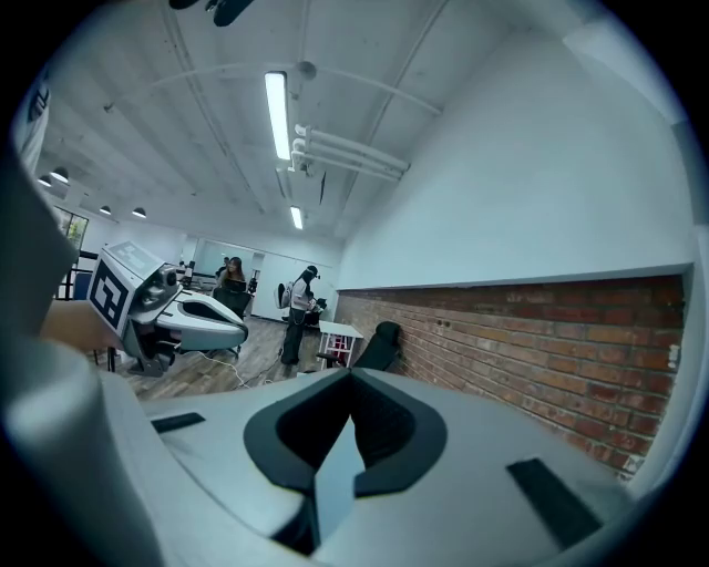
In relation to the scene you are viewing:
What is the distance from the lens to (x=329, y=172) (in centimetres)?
251.4

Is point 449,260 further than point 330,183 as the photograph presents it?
No

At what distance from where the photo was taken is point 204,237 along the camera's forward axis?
168.25 inches

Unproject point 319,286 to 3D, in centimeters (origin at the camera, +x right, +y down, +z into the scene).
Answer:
(-101.3, 14.3, 489.6)

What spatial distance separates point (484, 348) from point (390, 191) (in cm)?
213.5

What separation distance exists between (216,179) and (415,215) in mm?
4982

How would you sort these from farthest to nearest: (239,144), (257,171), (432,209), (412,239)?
(257,171)
(239,144)
(412,239)
(432,209)

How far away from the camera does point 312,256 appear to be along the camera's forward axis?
4954 mm

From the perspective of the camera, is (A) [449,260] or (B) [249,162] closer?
(A) [449,260]

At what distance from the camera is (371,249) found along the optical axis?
7.671 ft

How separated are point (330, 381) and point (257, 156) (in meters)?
3.885

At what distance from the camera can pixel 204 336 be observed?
0.143 m

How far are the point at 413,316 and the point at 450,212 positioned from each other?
0.814 meters

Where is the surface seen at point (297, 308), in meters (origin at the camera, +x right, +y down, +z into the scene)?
(-0.848, 0.409, 2.421)

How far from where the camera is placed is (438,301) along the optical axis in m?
1.050

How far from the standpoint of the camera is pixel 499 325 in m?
0.602

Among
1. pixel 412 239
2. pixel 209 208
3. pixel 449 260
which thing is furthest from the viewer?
pixel 209 208

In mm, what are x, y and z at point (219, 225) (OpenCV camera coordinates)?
(-4378, -1845, 4425)

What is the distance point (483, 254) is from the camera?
2.071ft

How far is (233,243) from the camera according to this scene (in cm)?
452.2

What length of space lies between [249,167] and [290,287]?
2.809 m

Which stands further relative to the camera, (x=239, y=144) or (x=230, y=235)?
(x=230, y=235)

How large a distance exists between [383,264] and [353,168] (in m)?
1.212
